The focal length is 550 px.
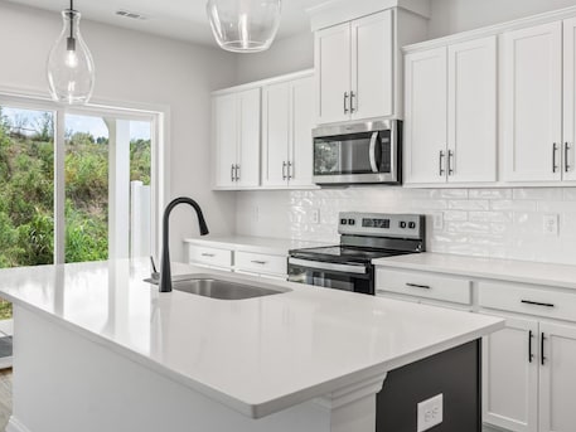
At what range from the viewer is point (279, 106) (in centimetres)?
457

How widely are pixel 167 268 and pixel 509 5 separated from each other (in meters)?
2.66

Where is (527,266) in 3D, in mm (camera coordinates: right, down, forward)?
(1325, 278, 3054)

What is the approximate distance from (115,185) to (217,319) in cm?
333

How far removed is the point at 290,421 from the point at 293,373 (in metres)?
0.27

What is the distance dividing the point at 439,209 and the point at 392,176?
430 millimetres

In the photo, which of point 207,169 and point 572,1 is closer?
point 572,1

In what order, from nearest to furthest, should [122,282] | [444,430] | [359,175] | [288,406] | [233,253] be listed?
1. [288,406]
2. [444,430]
3. [122,282]
4. [359,175]
5. [233,253]

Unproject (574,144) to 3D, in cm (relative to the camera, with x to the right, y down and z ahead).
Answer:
(148, -37, 283)

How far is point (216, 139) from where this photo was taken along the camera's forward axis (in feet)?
17.2

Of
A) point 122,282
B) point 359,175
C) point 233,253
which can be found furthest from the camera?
point 233,253

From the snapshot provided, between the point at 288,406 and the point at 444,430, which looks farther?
the point at 444,430

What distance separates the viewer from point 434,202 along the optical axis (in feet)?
12.4

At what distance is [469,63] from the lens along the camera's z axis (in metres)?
3.25

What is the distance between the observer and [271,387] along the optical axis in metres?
1.16

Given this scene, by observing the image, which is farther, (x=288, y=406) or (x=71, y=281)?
(x=71, y=281)

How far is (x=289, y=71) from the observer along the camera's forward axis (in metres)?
4.89

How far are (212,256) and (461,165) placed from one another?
2.37 metres

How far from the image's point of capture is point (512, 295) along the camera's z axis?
2.79 metres

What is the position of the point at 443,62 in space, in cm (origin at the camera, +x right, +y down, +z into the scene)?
(96, -95, 339)

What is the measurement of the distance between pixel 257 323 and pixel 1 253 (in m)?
3.19

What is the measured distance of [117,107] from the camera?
15.3 feet

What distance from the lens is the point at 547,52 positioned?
2.92 metres
